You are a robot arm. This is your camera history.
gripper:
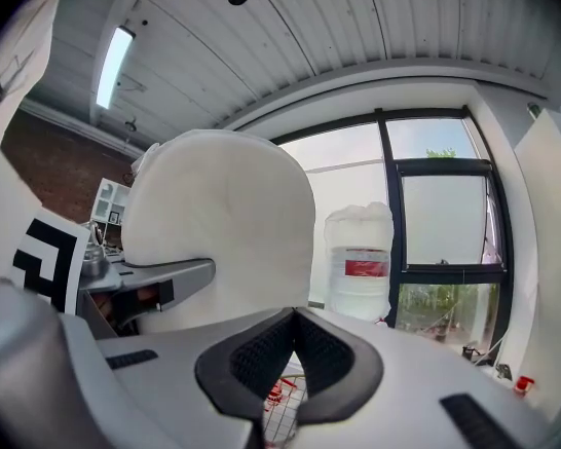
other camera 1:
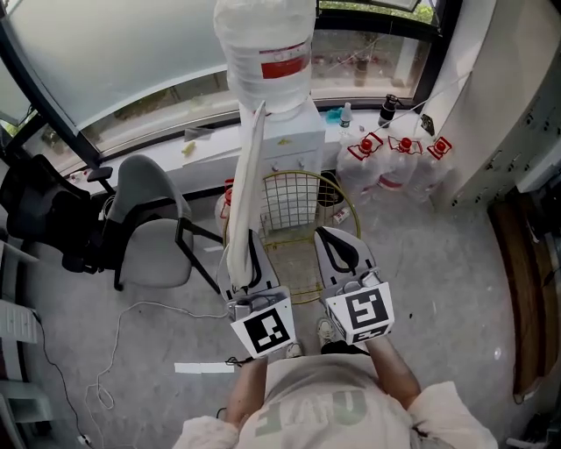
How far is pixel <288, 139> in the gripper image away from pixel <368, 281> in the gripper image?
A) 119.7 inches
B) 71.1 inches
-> B) 71.1 inches
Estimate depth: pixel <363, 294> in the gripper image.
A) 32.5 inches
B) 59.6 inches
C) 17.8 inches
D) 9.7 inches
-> C) 17.8 inches
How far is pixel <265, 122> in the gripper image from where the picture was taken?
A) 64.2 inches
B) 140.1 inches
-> A) 64.2 inches
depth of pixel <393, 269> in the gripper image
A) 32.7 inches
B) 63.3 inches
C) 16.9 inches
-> A) 32.7 inches
